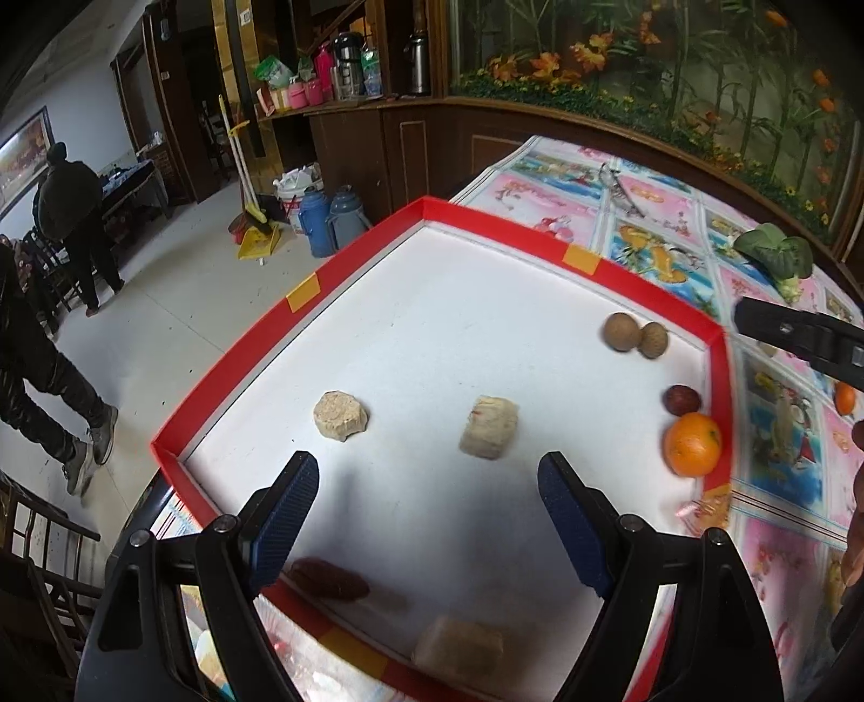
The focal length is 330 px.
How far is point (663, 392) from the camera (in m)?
0.162
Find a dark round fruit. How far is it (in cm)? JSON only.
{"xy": [682, 400], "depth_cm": 14.6}
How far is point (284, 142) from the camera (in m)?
1.397
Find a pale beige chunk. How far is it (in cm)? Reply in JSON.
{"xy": [340, 415], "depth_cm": 14.1}
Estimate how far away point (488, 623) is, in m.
0.101
